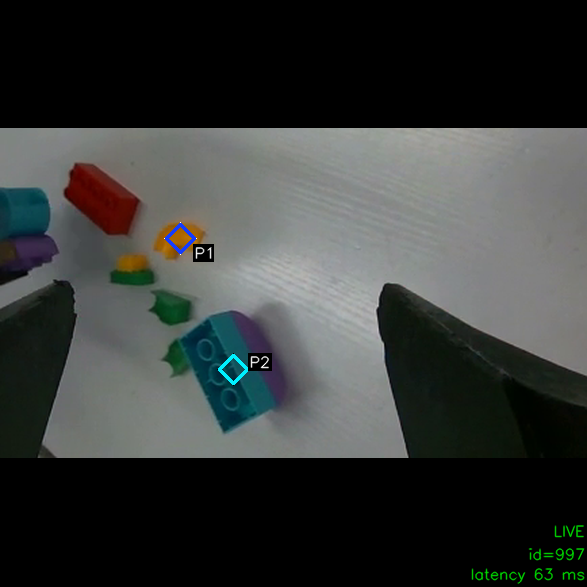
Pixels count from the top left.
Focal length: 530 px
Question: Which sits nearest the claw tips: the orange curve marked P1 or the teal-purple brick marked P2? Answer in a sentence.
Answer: Pretty sure it's the teal-purple brick.

